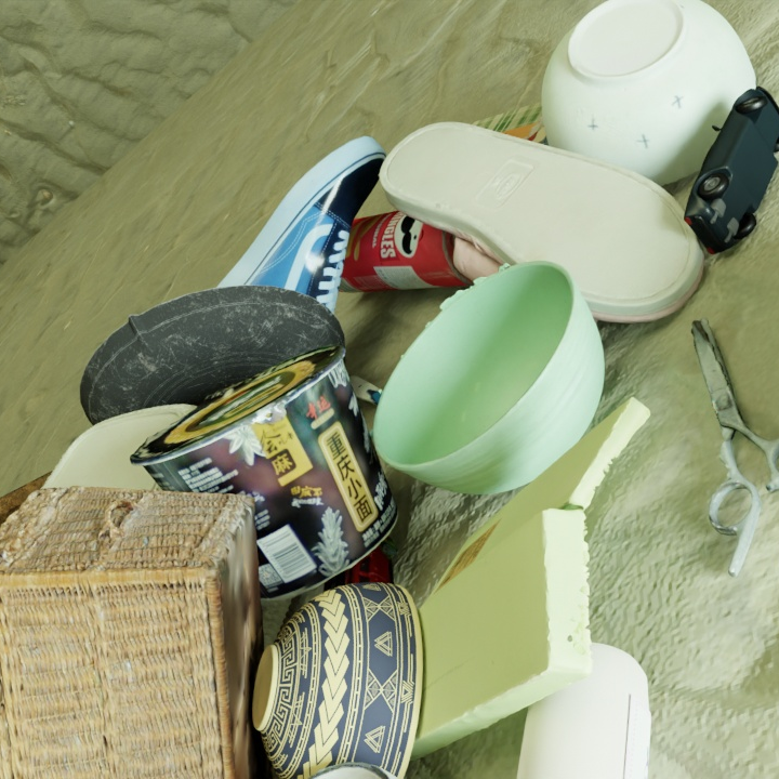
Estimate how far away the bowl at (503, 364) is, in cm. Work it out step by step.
Edge pixels: (504, 266), (503, 492)
Actual size parallel to the image plane ≈ 13.3 cm
Size in the image = √((504 − 503)² + (492 − 266)²) = 226 px
Focal length ≈ 990 px
Distance from the camera = focal length × actual size / size in the image = 990 × 13.3 / 226 = 58.3 cm
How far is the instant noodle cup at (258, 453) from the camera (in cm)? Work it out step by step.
Edge pixels: (130, 459), (343, 361)
Actual size parallel to the image plane ≈ 14.1 cm
Size in the image = √((343 − 130)² + (459 − 361)²) = 234 px
Distance from the camera = focal length × actual size / size in the image = 990 × 14.1 / 234 = 59.7 cm
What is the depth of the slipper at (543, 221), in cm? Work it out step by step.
Edge pixels: (409, 133), (696, 291)
Actual size parallel to the image plane ≈ 22.3 cm
Size in the image = √((696 − 409)² + (291 − 133)²) = 328 px
Distance from the camera = focal length × actual size / size in the image = 990 × 22.3 / 328 = 67.3 cm
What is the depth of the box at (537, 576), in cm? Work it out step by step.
Edge pixels: (637, 401), (416, 756)
Actual size parallel to the image plane ≈ 19.4 cm
Size in the image = √((637 − 416)² + (756 − 401)²) = 418 px
Distance from the camera = focal length × actual size / size in the image = 990 × 19.4 / 418 = 45.9 cm
